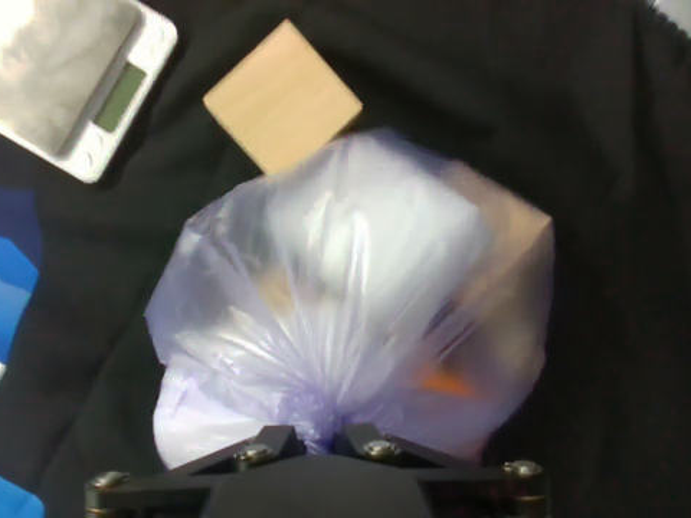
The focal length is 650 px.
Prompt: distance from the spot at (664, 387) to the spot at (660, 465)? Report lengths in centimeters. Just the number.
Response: 4.8

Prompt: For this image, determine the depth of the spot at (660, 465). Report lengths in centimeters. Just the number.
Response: 40.8

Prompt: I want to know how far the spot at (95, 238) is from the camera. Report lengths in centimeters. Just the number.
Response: 38.5

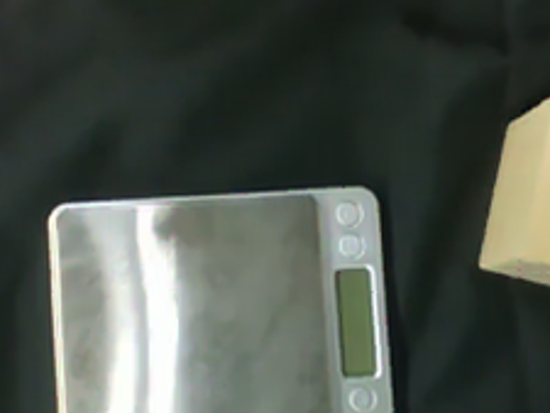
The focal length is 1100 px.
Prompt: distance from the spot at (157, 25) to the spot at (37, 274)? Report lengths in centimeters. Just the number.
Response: 10.8

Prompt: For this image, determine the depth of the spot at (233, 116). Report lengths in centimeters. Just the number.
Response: 43.6

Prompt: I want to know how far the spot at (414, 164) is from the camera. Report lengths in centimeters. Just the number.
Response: 43.7

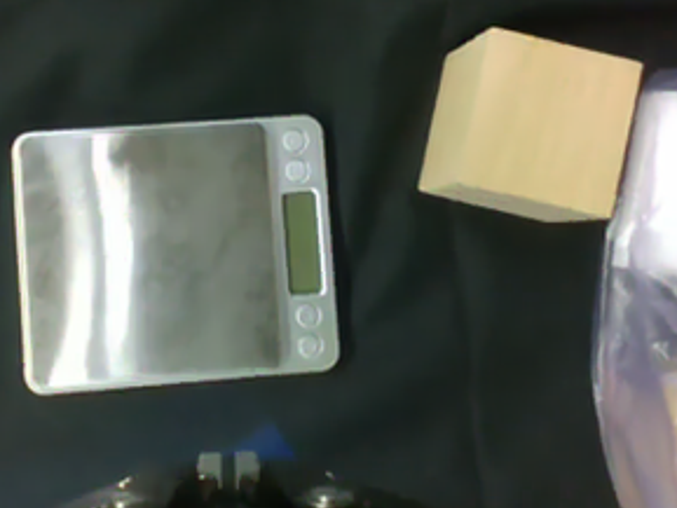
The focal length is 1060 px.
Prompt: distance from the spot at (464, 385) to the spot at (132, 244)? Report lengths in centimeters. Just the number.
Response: 14.9

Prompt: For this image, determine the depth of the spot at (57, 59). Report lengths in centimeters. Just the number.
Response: 42.3

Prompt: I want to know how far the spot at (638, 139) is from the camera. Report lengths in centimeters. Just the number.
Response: 41.5

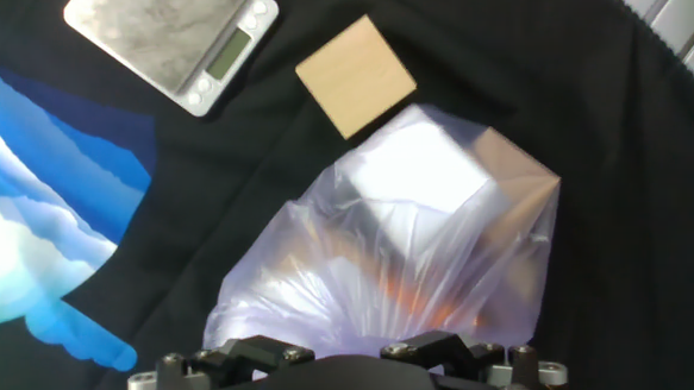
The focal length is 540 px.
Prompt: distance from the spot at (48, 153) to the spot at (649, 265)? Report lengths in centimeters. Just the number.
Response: 47.8

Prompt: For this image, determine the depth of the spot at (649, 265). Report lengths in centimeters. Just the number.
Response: 42.8

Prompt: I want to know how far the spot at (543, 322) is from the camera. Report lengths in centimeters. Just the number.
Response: 43.0

